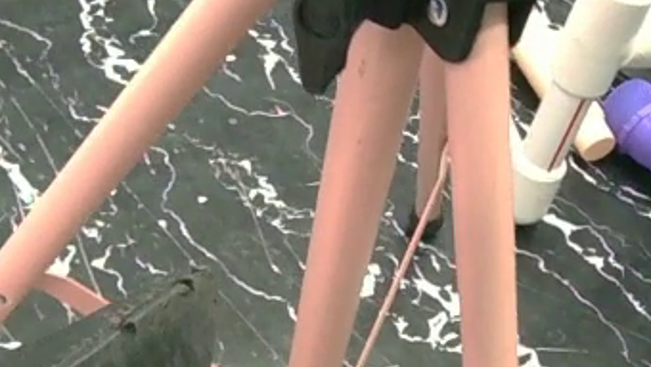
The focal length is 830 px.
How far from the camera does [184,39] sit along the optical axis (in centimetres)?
19.3

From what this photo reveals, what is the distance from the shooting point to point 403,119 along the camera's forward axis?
0.207m

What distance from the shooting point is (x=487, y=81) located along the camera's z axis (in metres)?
0.164

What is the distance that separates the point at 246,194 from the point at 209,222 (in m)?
0.029

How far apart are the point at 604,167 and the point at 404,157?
0.139 meters

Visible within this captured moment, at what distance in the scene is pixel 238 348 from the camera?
0.418 m

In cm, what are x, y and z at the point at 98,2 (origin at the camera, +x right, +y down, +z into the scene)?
(-14.8, -12.1, 58.8)

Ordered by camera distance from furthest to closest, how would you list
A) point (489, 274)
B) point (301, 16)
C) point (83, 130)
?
point (83, 130) > point (489, 274) > point (301, 16)

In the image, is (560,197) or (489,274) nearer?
(489,274)

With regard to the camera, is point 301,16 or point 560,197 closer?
point 301,16

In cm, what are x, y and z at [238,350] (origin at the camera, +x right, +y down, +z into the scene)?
(-4.0, 8.2, 41.7)

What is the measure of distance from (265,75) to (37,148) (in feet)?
0.482

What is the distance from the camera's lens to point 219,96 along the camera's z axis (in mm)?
541

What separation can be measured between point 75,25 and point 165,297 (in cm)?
47.1

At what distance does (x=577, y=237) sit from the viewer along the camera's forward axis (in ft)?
1.619

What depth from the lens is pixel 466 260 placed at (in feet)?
0.599

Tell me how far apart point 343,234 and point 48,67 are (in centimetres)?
36.4

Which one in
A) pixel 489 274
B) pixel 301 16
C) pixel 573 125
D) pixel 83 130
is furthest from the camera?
pixel 83 130

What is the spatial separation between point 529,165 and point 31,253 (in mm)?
289

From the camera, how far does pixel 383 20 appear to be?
16.3 cm

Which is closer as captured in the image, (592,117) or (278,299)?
(278,299)

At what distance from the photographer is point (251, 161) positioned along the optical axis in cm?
50.6

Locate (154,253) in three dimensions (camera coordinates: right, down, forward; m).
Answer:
(-0.086, 0.036, 0.452)
